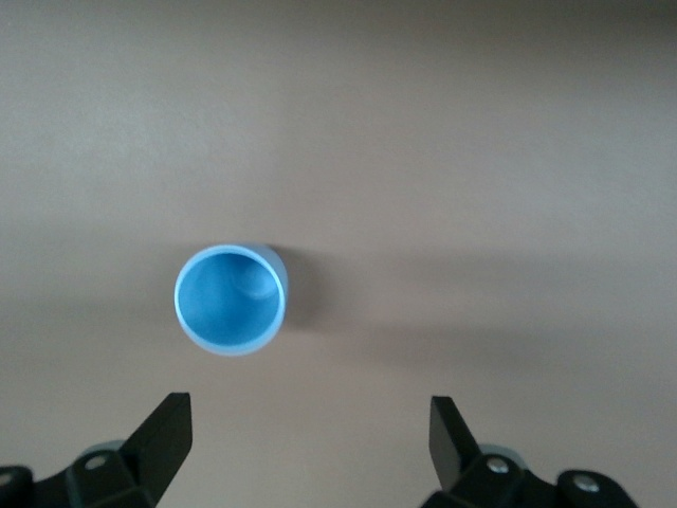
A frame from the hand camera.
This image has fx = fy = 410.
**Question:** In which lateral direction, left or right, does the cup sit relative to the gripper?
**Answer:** Left.

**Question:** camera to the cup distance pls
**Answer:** About 374 millimetres.

